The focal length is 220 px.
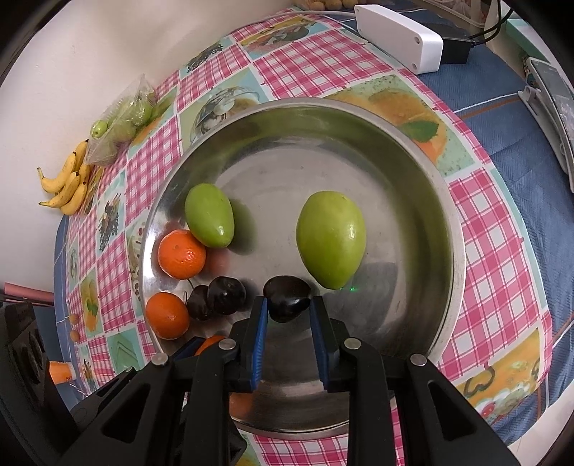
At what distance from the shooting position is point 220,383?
5.9 centimetres

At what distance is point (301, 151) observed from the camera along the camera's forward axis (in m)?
0.159

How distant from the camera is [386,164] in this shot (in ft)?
0.396

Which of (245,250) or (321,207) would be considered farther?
(245,250)

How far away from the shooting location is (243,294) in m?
0.149

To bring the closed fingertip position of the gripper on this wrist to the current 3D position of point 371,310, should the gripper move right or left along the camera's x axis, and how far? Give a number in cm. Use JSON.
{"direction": "right", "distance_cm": 5.2}

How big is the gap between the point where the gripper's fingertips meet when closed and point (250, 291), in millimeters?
40

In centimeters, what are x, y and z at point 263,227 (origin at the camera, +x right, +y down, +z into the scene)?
(-1.7, -1.4, 16.4)

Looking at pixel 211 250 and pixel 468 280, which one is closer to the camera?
pixel 468 280

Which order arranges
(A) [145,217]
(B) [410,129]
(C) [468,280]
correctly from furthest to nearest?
(A) [145,217], (B) [410,129], (C) [468,280]

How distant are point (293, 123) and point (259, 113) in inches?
1.12

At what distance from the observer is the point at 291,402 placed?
12.3cm

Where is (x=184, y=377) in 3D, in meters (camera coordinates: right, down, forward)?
(-0.038, 0.049, 0.065)

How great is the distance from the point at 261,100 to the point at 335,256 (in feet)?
0.600

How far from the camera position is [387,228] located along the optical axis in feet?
0.421

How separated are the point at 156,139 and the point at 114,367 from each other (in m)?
0.351

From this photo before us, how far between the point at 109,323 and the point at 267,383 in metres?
0.267

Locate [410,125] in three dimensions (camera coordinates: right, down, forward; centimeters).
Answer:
(9.8, -9.4, 13.3)

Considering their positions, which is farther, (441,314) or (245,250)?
(245,250)

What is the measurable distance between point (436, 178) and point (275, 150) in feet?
0.404

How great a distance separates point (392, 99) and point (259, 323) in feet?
0.646

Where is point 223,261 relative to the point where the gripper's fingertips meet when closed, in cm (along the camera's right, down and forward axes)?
(-5.1, -2.5, 4.3)

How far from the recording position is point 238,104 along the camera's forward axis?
20.2 centimetres

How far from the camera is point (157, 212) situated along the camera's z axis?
17.1 cm

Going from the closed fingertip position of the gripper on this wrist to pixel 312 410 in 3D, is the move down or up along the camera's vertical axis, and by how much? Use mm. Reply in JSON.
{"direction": "down", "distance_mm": 67}

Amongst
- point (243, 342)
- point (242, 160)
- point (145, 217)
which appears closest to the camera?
point (243, 342)

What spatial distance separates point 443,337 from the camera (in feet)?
0.261
